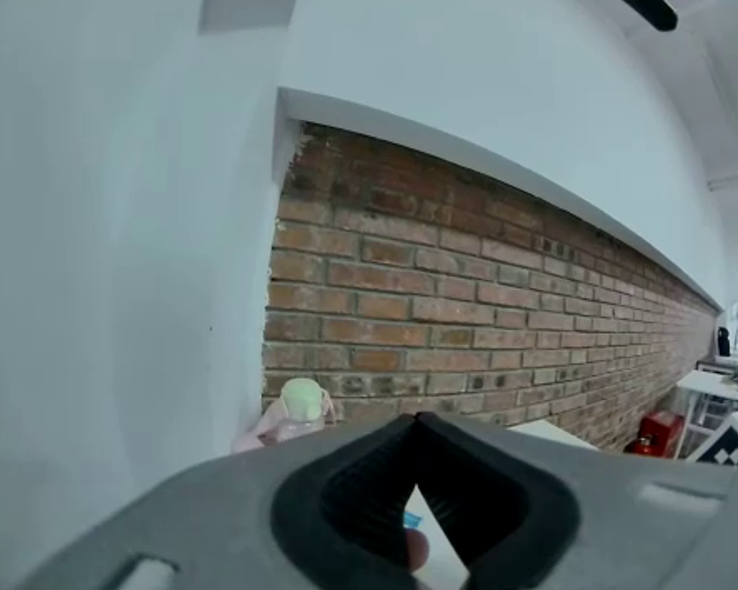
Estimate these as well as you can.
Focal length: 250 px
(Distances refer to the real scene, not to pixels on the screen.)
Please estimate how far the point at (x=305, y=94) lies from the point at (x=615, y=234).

100.4cm

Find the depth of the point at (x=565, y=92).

45.0cm

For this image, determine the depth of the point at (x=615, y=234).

61.1cm

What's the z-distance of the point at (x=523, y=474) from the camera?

5.2cm

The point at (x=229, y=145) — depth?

27.5cm

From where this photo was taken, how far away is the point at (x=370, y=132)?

43.5cm

